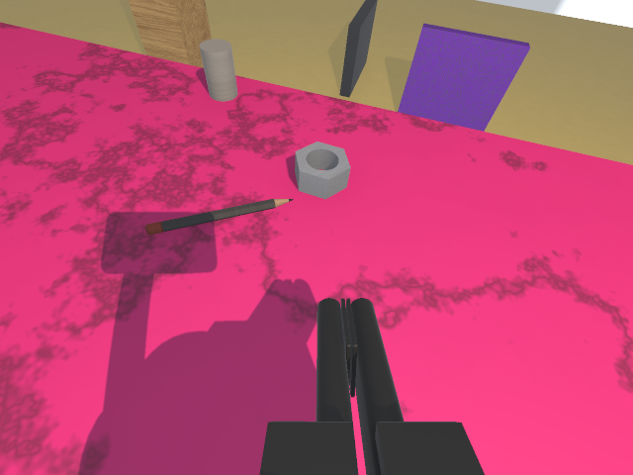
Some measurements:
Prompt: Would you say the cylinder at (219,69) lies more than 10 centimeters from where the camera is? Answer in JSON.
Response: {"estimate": true}

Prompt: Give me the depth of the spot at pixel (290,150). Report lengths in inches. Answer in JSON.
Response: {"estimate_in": 10.8}

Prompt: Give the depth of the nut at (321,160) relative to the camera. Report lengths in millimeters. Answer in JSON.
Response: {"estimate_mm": 255}

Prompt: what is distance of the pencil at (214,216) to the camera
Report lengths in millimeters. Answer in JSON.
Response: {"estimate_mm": 217}

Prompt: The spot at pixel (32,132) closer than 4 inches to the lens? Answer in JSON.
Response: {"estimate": false}

